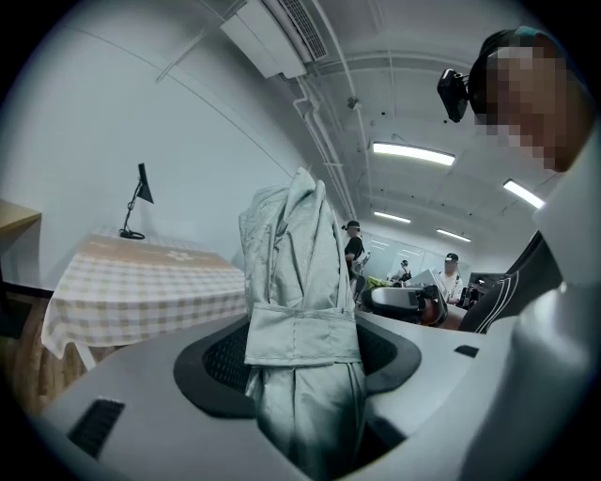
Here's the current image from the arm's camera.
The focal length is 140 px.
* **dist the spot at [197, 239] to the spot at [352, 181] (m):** 4.08
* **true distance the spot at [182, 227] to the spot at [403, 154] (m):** 2.96
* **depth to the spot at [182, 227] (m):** 1.21
